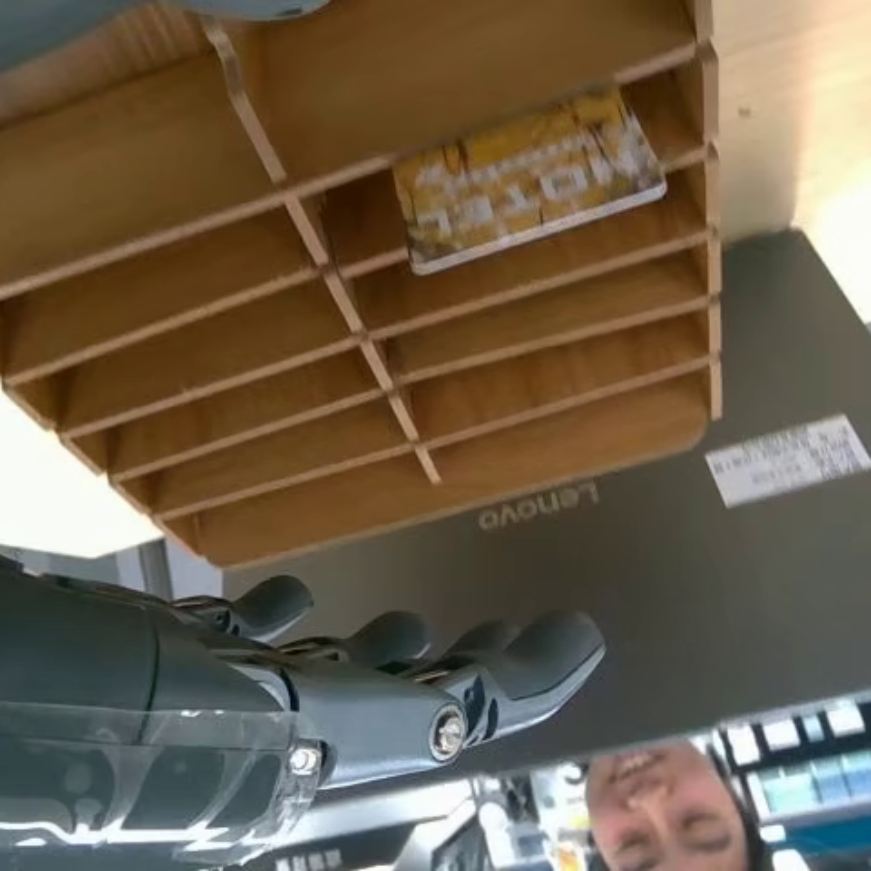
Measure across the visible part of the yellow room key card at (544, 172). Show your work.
Actual size ≈ 5.1 cm
Edges: (406, 218), (645, 139)
Apparent size = √((645 − 406)² + (218 − 139)²) = 252 px
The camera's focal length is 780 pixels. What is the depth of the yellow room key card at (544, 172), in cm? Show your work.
Distance from the camera = focal length × actual size / apparent size = 780 × 5.1 / 252 = 15.8 cm
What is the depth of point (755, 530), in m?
0.337
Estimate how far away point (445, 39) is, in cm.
18.2
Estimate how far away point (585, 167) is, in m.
0.160
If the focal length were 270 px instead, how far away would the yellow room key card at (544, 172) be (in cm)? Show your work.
Distance from the camera = focal length × actual size / apparent size = 270 × 5.1 / 252 = 5.5 cm
